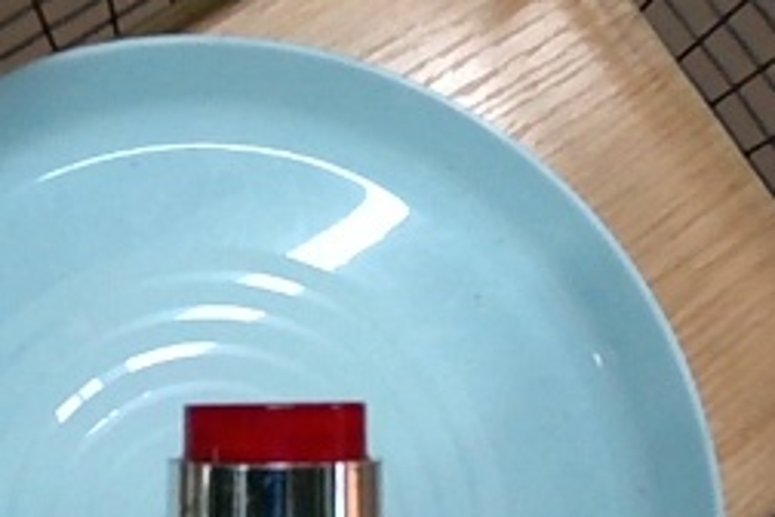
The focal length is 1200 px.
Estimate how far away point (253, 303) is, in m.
0.257
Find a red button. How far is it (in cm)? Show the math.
Position in the image: (226, 429)
Edge pixels: (186, 433), (364, 433)
Size in pixels = 364 - 186 = 178 px
Actual size ≈ 2.3 cm
Depth = focal length * actual size / size in pixels = 1200 * 2.3 / 178 = 15.5 cm
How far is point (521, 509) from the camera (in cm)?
25.1
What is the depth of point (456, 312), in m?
0.256
